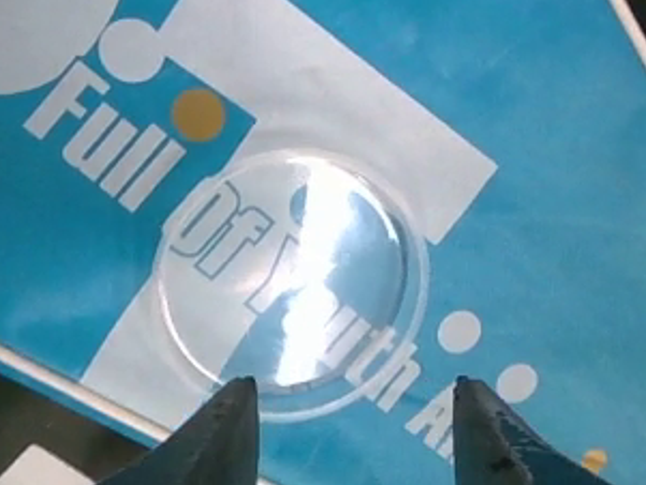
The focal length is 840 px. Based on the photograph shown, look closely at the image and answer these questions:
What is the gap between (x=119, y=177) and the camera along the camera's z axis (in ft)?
0.623

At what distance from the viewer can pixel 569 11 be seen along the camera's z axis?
194 millimetres

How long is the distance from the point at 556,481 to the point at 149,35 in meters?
0.131

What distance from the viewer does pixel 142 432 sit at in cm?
20.7

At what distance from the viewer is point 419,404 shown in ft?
0.724

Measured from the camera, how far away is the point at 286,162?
0.196m

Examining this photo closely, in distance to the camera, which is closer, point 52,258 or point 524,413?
point 52,258

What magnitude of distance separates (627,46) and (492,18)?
3.4cm

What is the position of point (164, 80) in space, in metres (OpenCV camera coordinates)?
(-0.034, -0.035, 0.187)

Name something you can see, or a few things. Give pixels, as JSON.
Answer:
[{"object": "clear round lid", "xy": [290, 286]}]

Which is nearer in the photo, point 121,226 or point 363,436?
point 121,226

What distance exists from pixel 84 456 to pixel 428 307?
0.099 m

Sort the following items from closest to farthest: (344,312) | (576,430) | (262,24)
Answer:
(262,24), (344,312), (576,430)

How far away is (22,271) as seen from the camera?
0.191m

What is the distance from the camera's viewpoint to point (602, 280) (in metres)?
0.220

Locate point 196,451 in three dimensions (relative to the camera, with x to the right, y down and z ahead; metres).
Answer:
(-0.016, 0.027, 0.108)

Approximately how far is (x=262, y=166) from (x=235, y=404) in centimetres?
7.8

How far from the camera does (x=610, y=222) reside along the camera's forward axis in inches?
8.42
